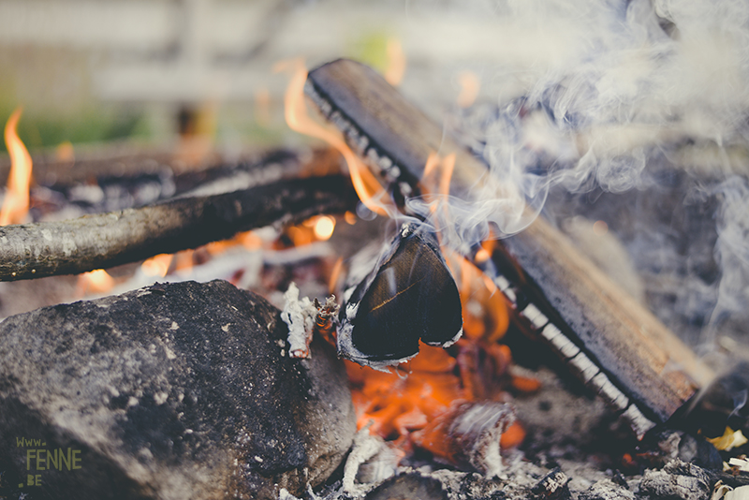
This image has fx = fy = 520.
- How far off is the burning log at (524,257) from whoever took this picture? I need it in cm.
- about 33.2 centimeters
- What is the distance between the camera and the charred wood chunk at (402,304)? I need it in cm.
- about 27.7 centimeters
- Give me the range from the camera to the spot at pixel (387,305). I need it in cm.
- about 27.6 centimeters
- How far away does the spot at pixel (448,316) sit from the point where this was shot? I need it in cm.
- about 28.1 centimeters
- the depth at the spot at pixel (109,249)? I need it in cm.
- about 29.9 centimeters
